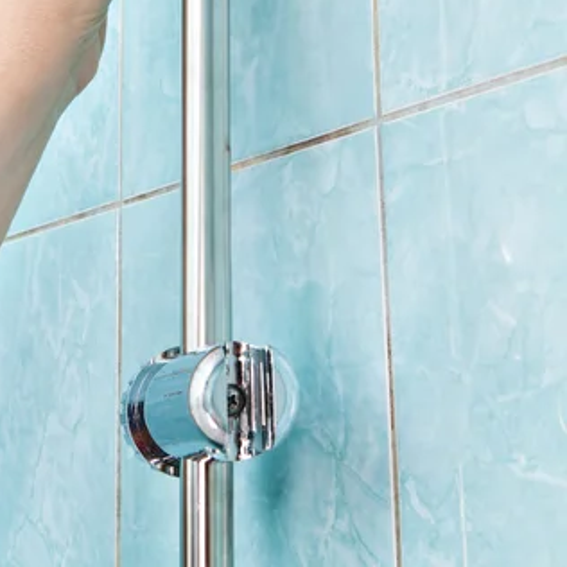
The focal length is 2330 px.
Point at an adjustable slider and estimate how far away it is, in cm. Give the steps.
Pixel: (210, 404)
Opposite edges: (122, 424), (296, 386)
Apparent size = √((296 − 122)² + (424 − 386)²) = 178 px
Real size ≈ 6.5 cm
Depth = focal length × real size / apparent size = 2330 × 6.5 / 178 = 85.1 cm
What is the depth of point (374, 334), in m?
0.865
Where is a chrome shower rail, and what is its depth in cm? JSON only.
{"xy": [209, 169], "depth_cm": 89.3}
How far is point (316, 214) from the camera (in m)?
0.907
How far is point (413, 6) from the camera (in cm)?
87.3
